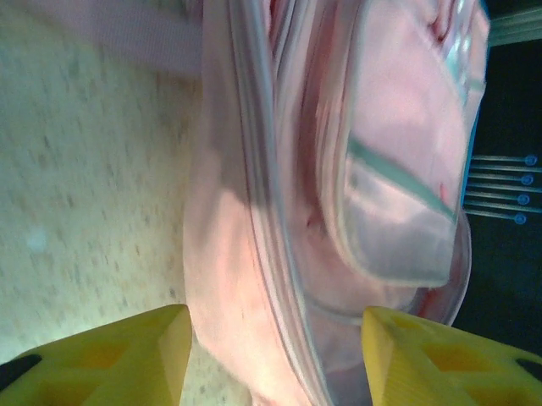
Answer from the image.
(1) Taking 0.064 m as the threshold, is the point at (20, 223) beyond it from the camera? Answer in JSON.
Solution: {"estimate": true}
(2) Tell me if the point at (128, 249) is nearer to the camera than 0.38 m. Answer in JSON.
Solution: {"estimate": true}
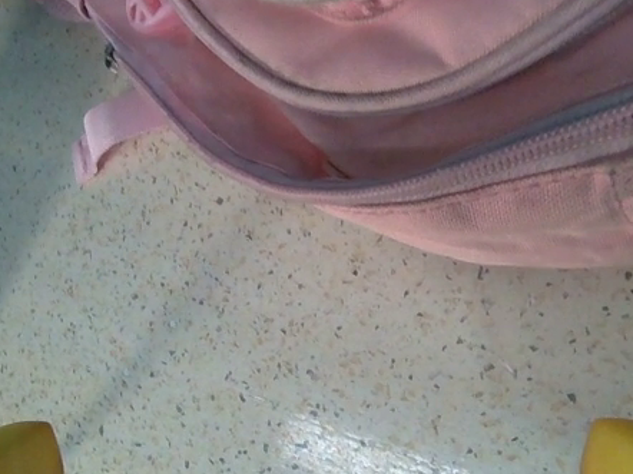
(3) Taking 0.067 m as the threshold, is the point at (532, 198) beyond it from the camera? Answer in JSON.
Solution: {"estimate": true}
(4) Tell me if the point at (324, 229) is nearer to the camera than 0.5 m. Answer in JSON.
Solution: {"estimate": true}
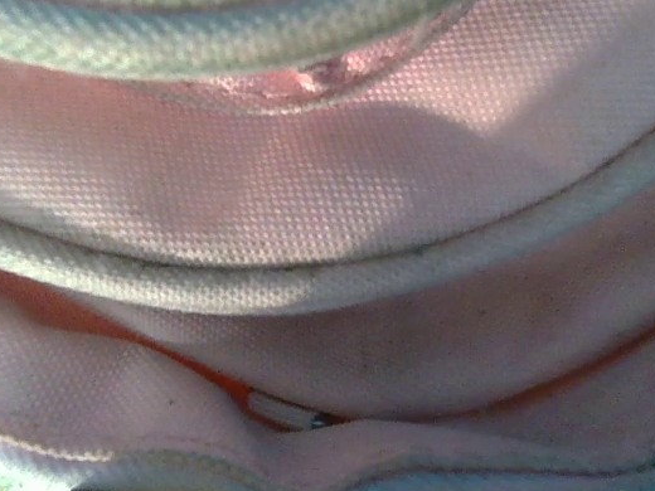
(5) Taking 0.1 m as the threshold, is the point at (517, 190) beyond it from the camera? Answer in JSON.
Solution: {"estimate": false}
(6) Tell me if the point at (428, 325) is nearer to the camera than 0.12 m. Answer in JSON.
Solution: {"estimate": true}
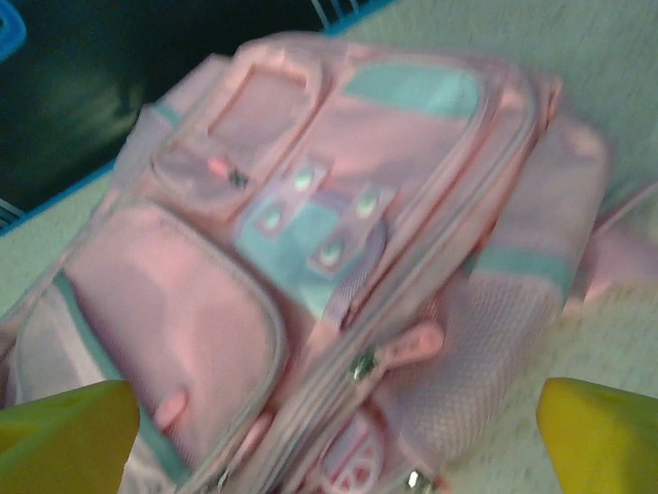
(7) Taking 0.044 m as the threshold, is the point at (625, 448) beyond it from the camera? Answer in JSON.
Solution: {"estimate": true}
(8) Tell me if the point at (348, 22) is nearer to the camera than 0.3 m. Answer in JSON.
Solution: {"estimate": false}
